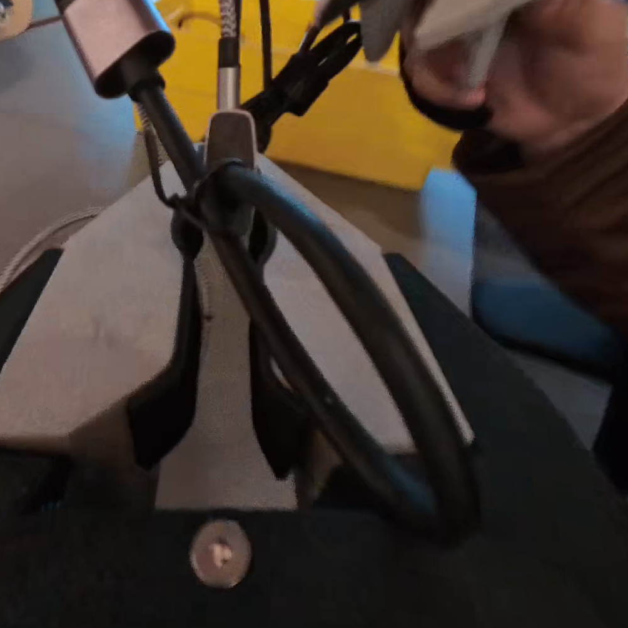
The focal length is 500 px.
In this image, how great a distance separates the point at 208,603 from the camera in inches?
2.07

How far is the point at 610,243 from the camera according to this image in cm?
33.7

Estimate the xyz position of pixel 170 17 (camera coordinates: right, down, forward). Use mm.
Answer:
(-145, -300, 441)

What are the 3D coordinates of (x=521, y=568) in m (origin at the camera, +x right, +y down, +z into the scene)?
(0.020, 0.024, 0.063)

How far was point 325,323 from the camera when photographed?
8.4 cm

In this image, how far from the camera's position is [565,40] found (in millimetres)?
229

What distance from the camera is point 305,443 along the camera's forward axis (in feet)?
0.26

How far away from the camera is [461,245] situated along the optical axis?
40.7 centimetres

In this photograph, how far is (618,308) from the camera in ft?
1.25

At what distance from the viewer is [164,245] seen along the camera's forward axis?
0.09m

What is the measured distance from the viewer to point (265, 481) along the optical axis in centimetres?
24.1

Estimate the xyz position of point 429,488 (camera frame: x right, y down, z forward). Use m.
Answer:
(0.012, 0.019, 0.068)
